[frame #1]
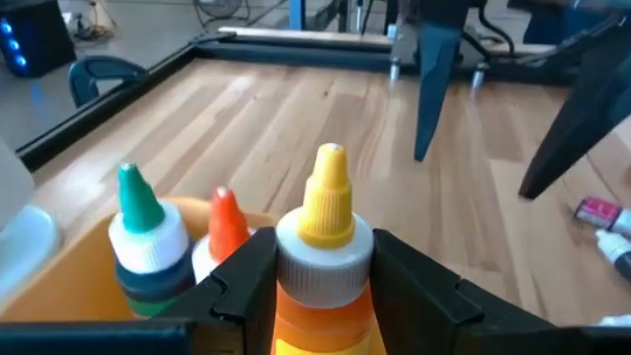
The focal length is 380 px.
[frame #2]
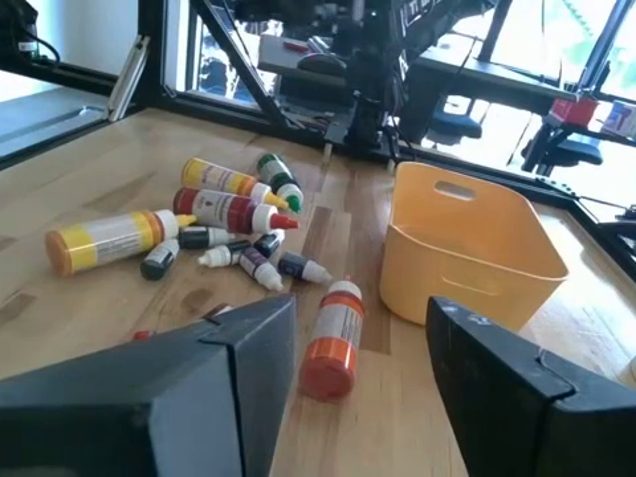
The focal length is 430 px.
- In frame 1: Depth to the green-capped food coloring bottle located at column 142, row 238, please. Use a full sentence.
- The camera is separated from the green-capped food coloring bottle located at column 142, row 238 by 5.4 inches.
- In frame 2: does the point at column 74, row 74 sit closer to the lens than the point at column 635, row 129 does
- Yep.
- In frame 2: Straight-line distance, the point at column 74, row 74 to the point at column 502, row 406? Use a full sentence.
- The estimated distance from the point at column 502, row 406 to the point at column 74, row 74 is 33.0 inches.
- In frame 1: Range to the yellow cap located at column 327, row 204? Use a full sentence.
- Relative to the camera, the yellow cap located at column 327, row 204 sits at a depth of 3.6 inches.
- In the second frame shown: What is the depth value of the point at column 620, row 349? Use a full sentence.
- As far as I can tell, the point at column 620, row 349 is 15.5 inches from the camera.
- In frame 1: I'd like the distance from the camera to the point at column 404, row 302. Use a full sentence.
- The point at column 404, row 302 has a depth from the camera of 3.2 inches.
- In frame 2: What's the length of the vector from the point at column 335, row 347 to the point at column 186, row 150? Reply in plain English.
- Straight-line distance, the point at column 335, row 347 to the point at column 186, row 150: 16.4 inches.
